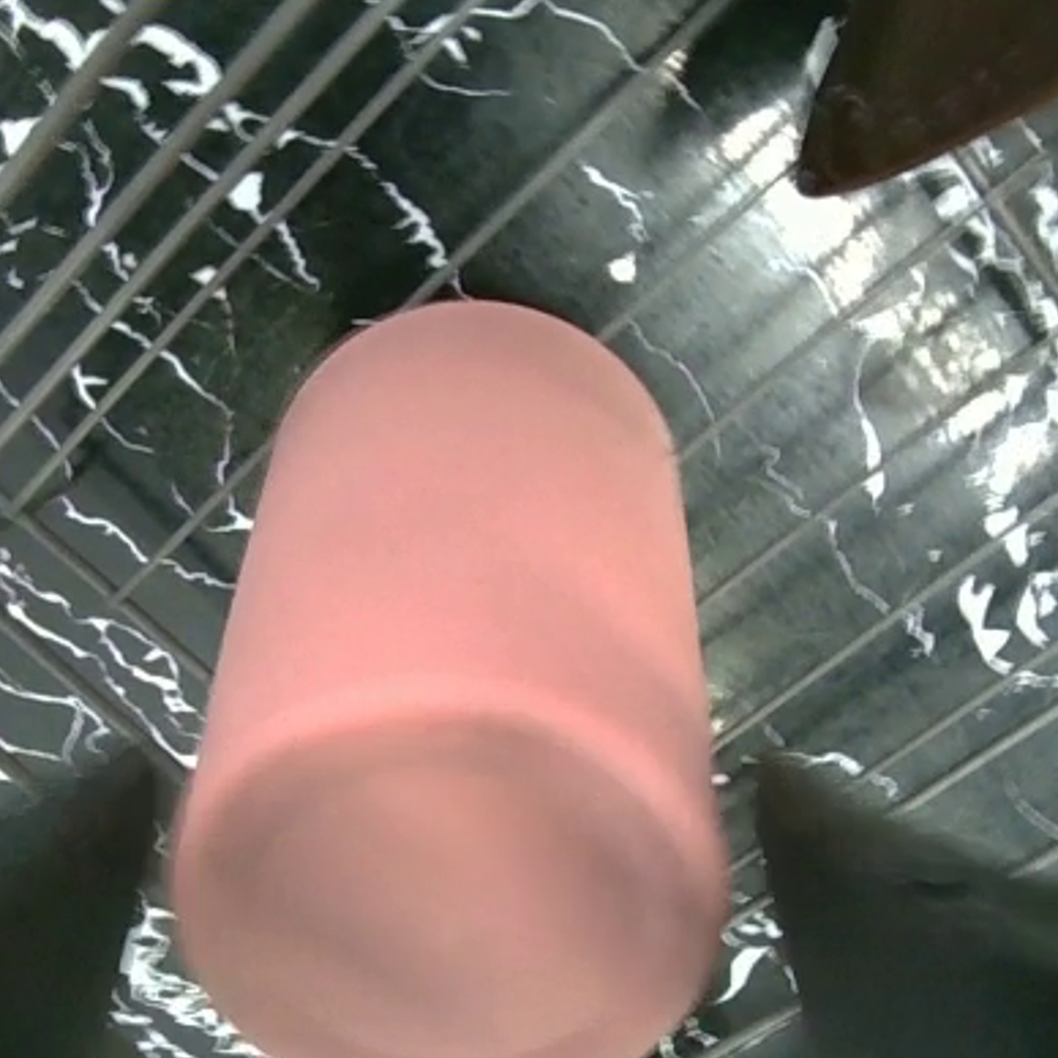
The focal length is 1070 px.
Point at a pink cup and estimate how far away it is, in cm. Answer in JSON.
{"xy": [454, 781], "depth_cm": 10.3}
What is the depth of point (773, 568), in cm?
25.6
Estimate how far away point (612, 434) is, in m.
0.17
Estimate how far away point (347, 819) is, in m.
0.11
